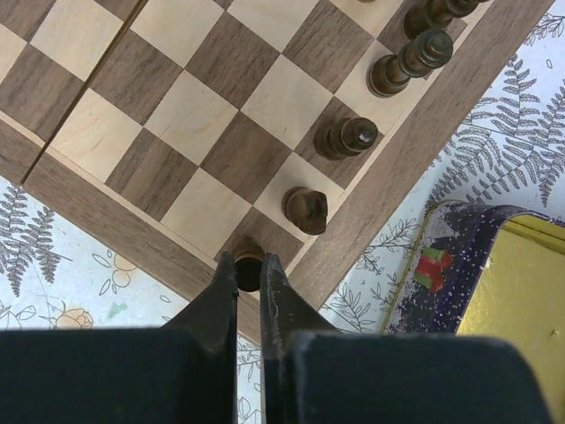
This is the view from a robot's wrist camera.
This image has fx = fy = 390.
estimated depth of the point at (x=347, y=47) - 17.3 cm
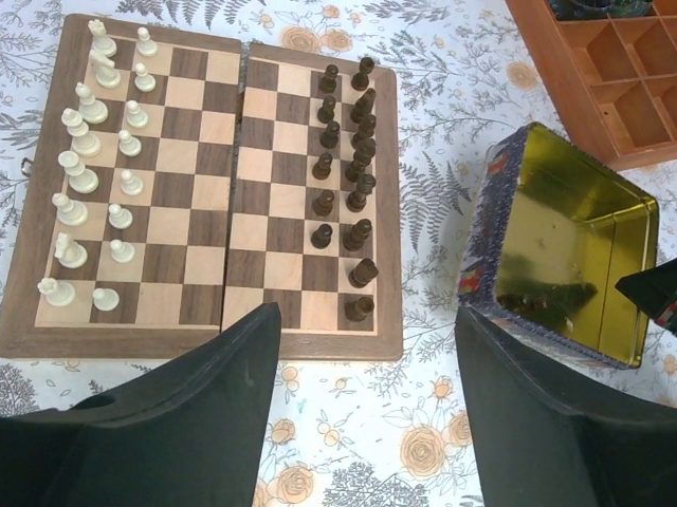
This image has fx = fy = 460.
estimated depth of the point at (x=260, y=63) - 42.6 cm
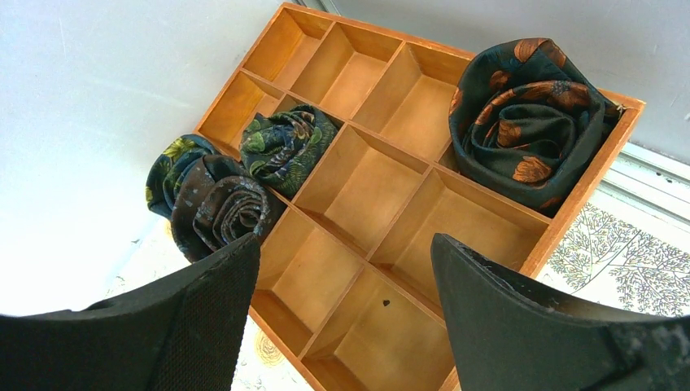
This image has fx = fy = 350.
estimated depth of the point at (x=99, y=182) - 37.5 cm
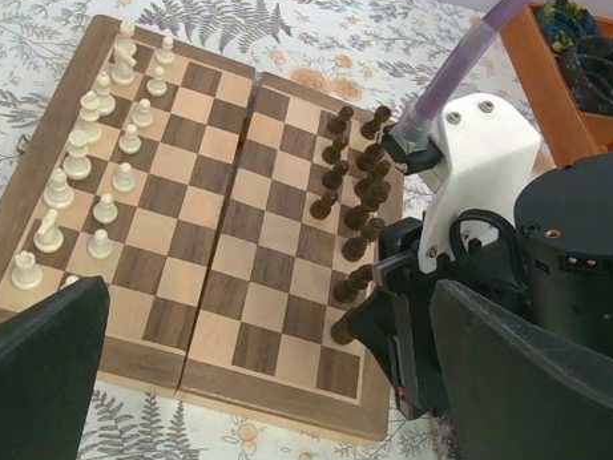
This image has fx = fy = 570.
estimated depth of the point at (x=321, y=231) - 44.5 cm
